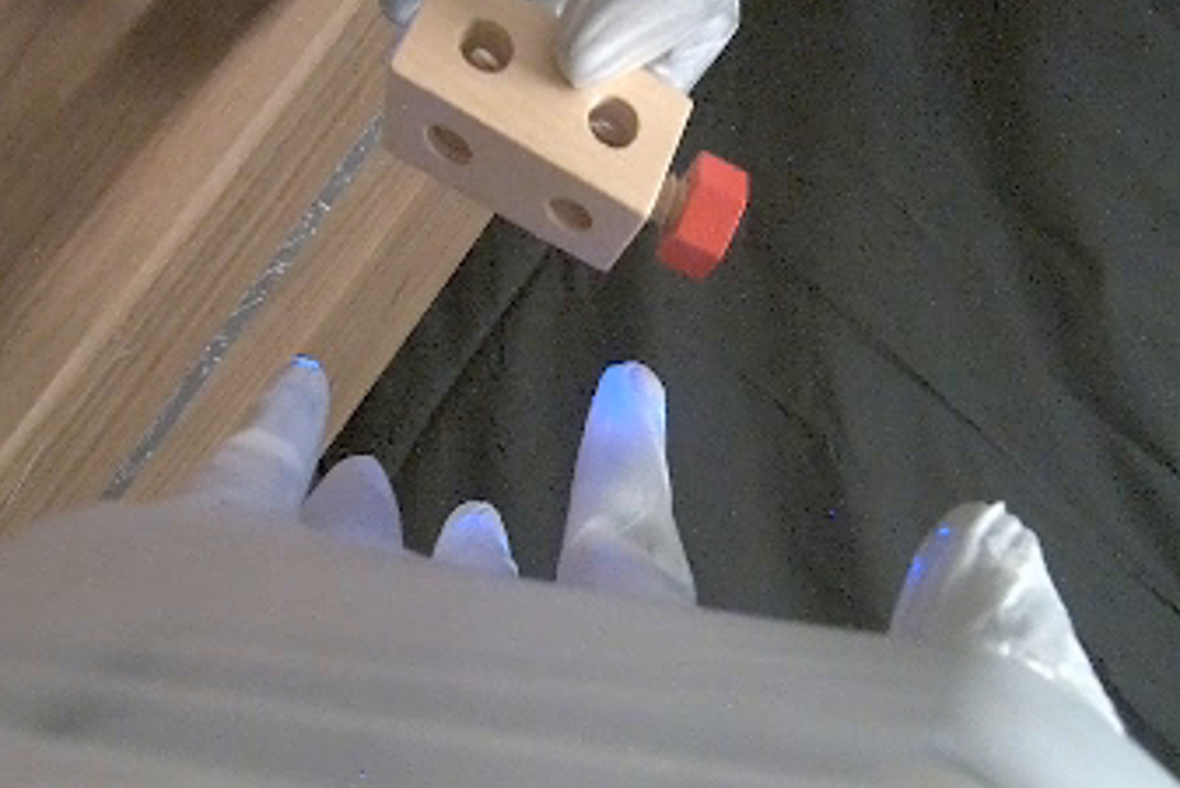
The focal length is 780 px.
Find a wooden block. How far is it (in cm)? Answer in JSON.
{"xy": [554, 152], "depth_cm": 16.6}
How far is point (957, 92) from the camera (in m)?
0.675
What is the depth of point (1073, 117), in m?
0.678
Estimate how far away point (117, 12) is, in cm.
21.2
